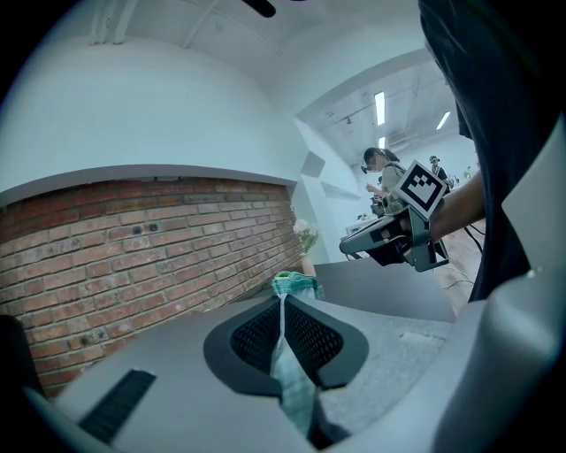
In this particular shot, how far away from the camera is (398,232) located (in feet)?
0.55

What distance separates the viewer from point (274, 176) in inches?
36.91

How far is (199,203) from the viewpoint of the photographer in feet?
2.07

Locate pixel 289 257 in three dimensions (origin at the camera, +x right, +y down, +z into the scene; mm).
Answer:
(56, 232, 1035)

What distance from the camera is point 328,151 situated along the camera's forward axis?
252.8cm

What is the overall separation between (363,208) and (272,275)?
4.30 meters

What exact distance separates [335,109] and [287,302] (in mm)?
3116

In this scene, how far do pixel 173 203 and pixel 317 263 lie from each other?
1.16m

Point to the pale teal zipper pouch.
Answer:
[294,389]

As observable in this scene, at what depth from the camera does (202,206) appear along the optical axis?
0.64 metres

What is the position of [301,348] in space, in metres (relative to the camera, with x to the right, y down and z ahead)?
(0.013, 0.085, 0.075)

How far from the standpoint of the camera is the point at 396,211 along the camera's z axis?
17.3 cm

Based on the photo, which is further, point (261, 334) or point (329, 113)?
point (329, 113)

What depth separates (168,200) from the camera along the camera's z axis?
0.51m

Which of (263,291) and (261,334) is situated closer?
(261,334)

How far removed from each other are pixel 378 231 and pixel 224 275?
2.225 ft

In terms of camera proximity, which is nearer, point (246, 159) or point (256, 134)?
point (246, 159)

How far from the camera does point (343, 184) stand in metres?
2.50
